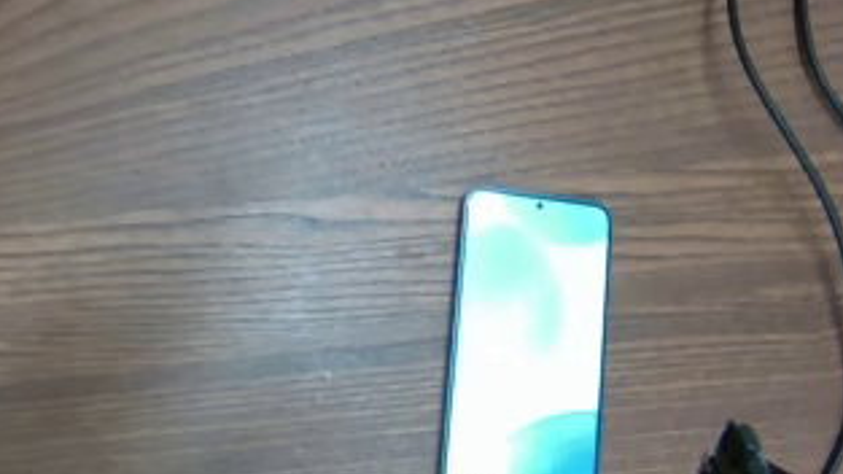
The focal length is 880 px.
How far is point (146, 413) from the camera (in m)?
0.404
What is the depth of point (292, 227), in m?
0.426
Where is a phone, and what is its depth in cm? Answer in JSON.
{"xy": [521, 443], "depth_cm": 41.3}
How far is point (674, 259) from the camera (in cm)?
44.5
